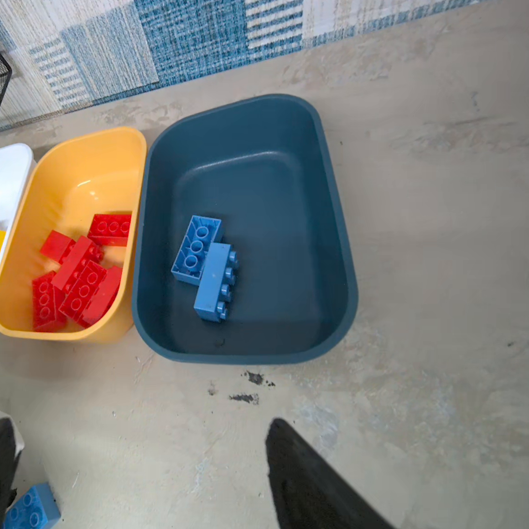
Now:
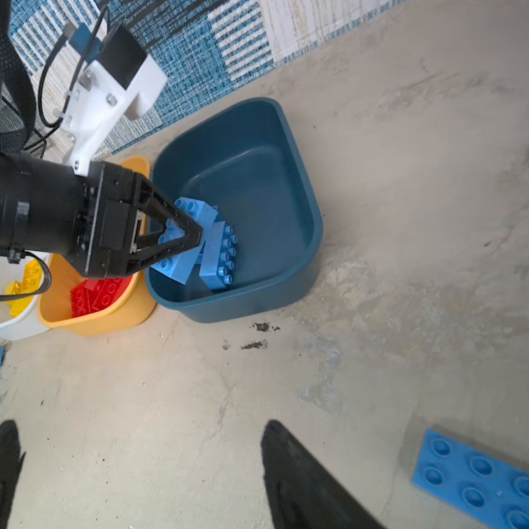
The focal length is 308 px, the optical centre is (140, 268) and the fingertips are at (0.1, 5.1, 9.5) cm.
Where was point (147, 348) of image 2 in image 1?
[120, 370]
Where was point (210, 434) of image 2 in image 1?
[185, 491]
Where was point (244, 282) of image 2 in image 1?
[241, 321]
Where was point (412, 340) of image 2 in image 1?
[417, 435]
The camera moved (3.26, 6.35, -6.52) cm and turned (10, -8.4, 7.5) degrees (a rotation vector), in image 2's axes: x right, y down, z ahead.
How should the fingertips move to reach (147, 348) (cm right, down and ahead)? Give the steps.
In image 1: (120, 370)
Lens distortion: small
Corrected for the turn = (120, 370) rotated by (-10, 8.4, -7.5) degrees = (184, 433)
Disparity in y = 433 - 348 = 85 px
Pixels from centre = 433 - 268 = 165 px
Depth = (focal length * move down - pixels from centre * move ahead) / disparity = (308 * 6.35 - 165 * (-6.52)) / 85 = (1955.8 - (-1075.8)) / 85 = 3031.6 / 85 = 35.7 cm
Right of the camera ≈ 0.8 cm
Down from the camera ≈ 8.6 cm
Offset = (right, down, depth) - fingertips = (0.8, 8.6, 35.7) - (0.1, 5.1, 9.5) = (0.7, 3.5, 26.2) cm
Is that point where the fingertips would close? no
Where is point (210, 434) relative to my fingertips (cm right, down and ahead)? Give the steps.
In image 1: (185, 491)
Lens distortion: small
Corrected for the turn = (185, 491) rotated by (-10, 8.4, -7.5) degrees = (284, 586)
Disparity in y = 586 - 434 = 152 px
Pixels from centre = 586 - 268 = 318 px
Depth = (focal length * move down - pixels from centre * move ahead) / disparity = (308 * 6.35 - 318 * (-6.52)) / 152 = (1955.8 - (-2073.36)) / 152 = 4029.16 / 152 = 26.5 cm
Right of the camera ≈ 6.1 cm
Down from the camera ≈ 13.3 cm
Offset = (right, down, depth) - fingertips = (6.1, 13.3, 26.5) - (0.1, 5.1, 9.5) = (6.0, 8.2, 17.0) cm
Is that point where the fingertips would close? no
